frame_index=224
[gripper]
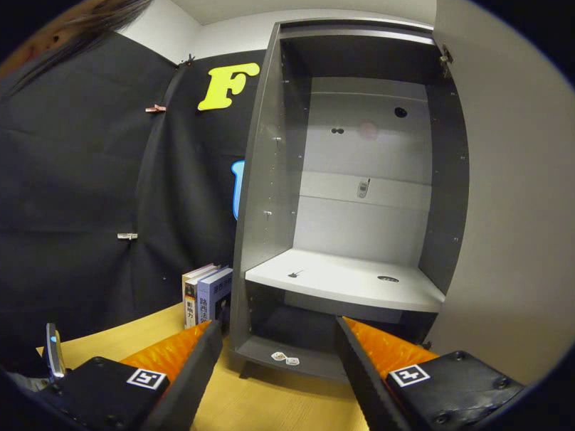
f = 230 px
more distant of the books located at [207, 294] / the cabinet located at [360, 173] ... the cabinet
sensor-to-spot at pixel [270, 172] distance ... 16 inches
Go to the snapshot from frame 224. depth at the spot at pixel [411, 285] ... 15 inches
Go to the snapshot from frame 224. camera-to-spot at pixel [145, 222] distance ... 36 inches
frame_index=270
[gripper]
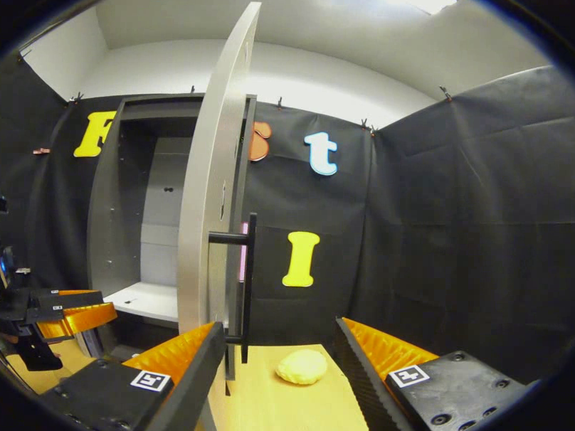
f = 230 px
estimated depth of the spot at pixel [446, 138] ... 29 inches
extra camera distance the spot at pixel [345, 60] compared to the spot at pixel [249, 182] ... 14 inches
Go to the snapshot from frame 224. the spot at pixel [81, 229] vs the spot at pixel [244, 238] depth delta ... 10 inches
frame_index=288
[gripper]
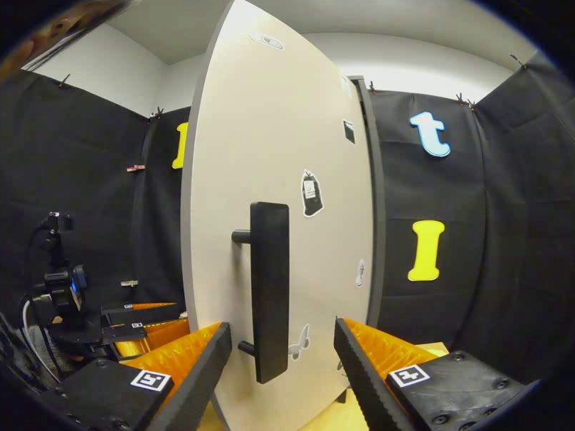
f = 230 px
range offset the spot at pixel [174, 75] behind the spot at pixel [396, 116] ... 14 inches
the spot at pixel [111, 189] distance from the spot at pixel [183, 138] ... 19 inches
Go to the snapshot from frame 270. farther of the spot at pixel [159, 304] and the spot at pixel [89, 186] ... the spot at pixel [89, 186]
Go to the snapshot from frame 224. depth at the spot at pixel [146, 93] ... 32 inches
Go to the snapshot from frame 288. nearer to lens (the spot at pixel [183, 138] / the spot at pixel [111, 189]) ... the spot at pixel [111, 189]
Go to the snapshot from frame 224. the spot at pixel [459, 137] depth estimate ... 13 inches
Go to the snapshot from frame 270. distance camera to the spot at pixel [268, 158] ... 41 inches
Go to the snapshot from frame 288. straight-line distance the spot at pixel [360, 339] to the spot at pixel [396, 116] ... 42 inches
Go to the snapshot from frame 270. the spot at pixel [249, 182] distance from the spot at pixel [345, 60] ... 55 inches
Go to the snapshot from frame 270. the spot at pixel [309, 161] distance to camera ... 42 inches
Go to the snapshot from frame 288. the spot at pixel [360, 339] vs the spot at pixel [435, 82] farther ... the spot at pixel [435, 82]
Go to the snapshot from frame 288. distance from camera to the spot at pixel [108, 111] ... 33 inches
